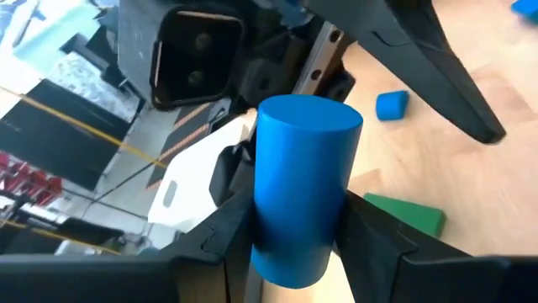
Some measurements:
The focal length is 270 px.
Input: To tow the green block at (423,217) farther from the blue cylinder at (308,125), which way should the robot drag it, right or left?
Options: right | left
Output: right
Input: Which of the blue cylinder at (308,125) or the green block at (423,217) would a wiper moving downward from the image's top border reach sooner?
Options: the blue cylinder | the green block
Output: the blue cylinder
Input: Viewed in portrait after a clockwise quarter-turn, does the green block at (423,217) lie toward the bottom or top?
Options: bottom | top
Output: bottom
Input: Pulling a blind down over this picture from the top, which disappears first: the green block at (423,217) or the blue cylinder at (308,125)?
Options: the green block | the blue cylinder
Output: the blue cylinder
